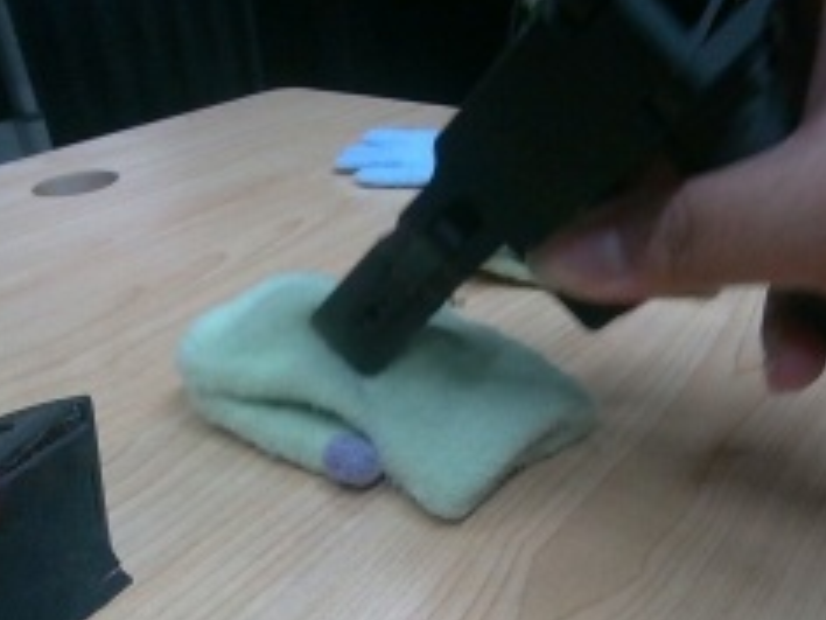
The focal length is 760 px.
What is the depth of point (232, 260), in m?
0.34
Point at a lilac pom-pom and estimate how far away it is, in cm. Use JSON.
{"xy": [351, 460], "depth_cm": 19.8}
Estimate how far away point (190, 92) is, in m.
1.18
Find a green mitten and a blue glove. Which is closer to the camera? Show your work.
Green mitten: at (470, 411), depth ≈ 20.0 cm
Blue glove: at (393, 159), depth ≈ 42.5 cm
Compare the depths: 20.0 < 42.5
Closer: green mitten
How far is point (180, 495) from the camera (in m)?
0.20
